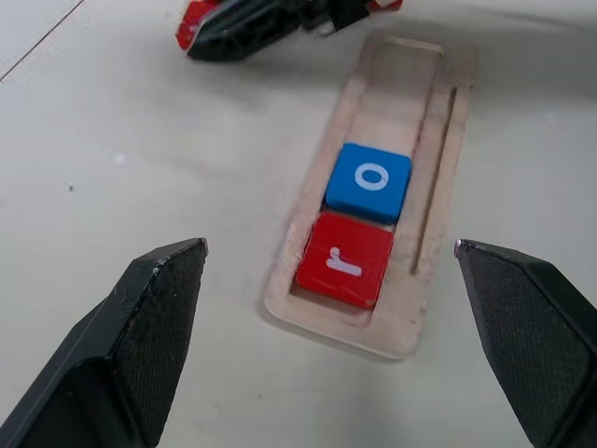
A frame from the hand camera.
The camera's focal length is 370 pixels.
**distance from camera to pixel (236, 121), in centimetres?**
18 centimetres

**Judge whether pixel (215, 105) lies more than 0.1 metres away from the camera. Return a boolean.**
true

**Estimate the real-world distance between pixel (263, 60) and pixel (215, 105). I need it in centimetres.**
4 centimetres

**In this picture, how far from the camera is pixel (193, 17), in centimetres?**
20 centimetres

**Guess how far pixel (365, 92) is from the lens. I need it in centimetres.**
18 centimetres

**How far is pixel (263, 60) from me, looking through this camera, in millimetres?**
201 millimetres

